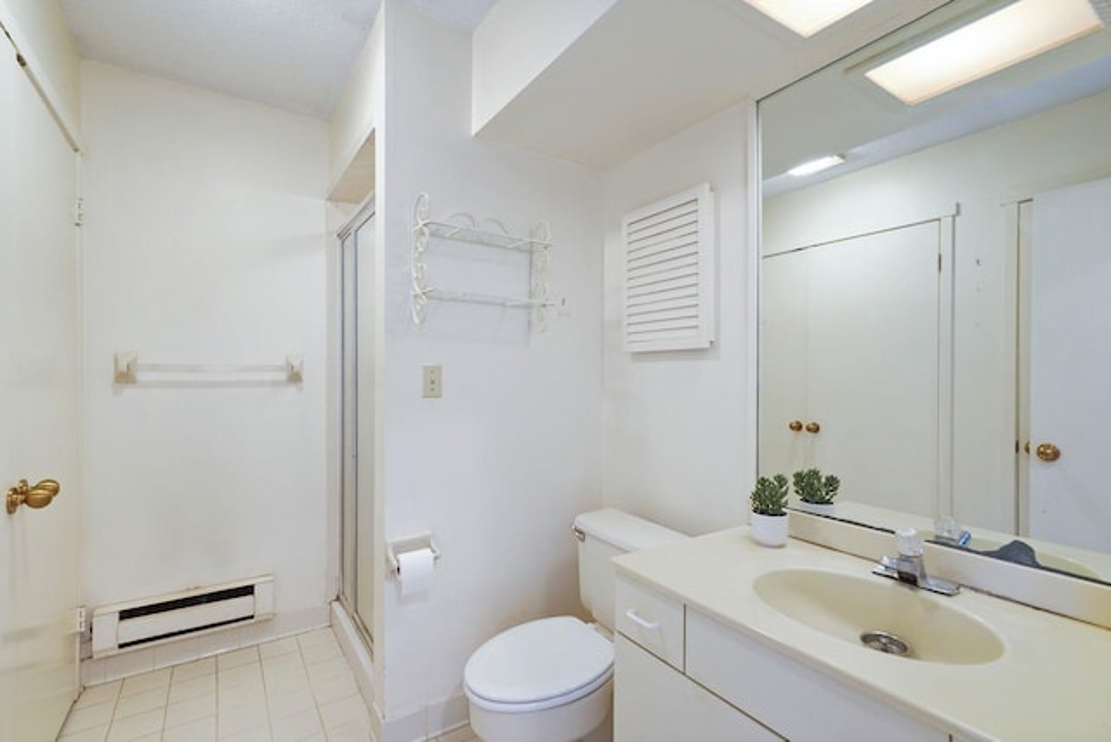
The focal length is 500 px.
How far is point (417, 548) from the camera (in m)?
1.64
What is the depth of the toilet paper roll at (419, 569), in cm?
156.0
